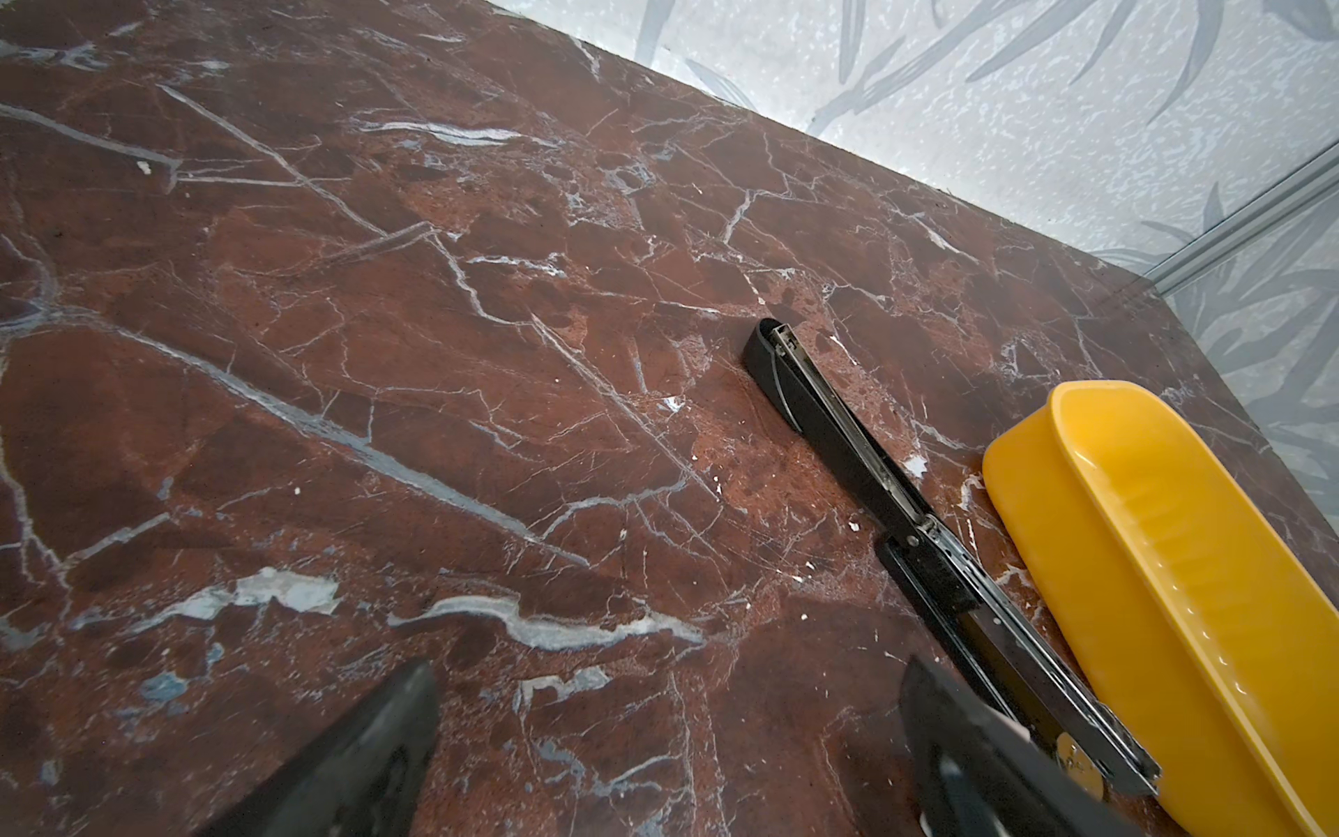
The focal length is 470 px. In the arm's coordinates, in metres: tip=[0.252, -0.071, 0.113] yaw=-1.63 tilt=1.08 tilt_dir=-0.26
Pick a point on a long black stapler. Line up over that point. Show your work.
Long black stapler: at (1006, 660)
Where the gripper would land: (564, 717)
Gap right in the picture: about 0.219 m
Gap up in the picture: about 0.023 m
Picture right, in the arm's axes = (cos(yaw), sin(yaw)) = (cos(-1.63), sin(-1.63)) = (-0.059, -0.998)
Picture up, in the arm's axes = (-sin(yaw), cos(yaw)) = (0.998, -0.059)
Move = gap right * picture right + gap up * picture up = 0.219 * (-0.059, -0.998) + 0.023 * (0.998, -0.059) = (0.010, -0.220) m
Target = tip + move = (0.252, -0.071) + (0.010, -0.220) = (0.262, -0.291) m
Distance to move = sqrt(0.010^2 + (-0.220)^2) = 0.220 m
Lined up before moving (within 0.02 m)? 0.220 >= 0.02, so no
